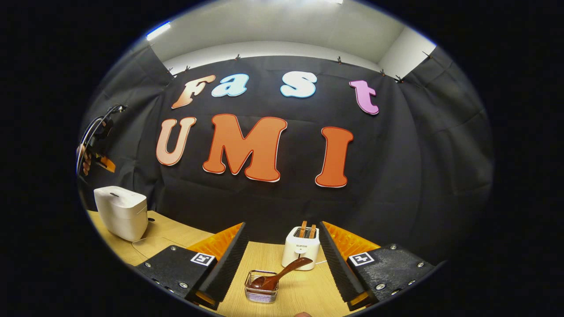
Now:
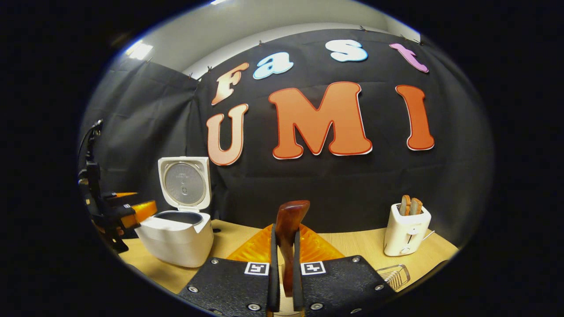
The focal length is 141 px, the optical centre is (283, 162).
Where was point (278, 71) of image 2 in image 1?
[231, 93]
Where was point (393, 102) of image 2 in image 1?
[313, 143]
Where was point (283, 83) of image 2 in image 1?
[229, 107]
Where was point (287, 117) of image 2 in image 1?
[220, 139]
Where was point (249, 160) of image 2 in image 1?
[185, 166]
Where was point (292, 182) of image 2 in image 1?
[212, 192]
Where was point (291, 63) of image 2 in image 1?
[244, 89]
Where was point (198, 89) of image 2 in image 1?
[169, 85]
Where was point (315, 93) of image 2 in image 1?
[248, 123]
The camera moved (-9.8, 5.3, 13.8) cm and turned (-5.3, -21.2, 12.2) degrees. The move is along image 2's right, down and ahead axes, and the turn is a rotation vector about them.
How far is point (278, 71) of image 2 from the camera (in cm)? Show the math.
In image 1: (231, 93)
Lens distortion: too large to triangulate
Estimated depth ≈ 54.6 cm
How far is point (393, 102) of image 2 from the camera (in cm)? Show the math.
In image 1: (313, 143)
Lens distortion: too large to triangulate
Estimated depth ≈ 37.2 cm
